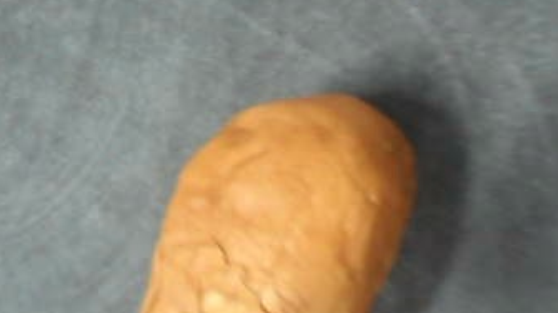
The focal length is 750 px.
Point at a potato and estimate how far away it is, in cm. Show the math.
Pixel: (272, 273)
Opposite edges: (159, 237), (370, 308)
Apparent span = sqrt((370 - 159)^2 + (308 - 237)^2) = 223 px
Physical span ≈ 5.0 cm
Distance from the camera = focal length * physical span / apparent span = 750 * 5.0 / 223 = 16.8 cm
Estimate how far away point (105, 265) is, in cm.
22.1
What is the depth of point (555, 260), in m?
0.184
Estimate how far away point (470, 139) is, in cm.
18.9
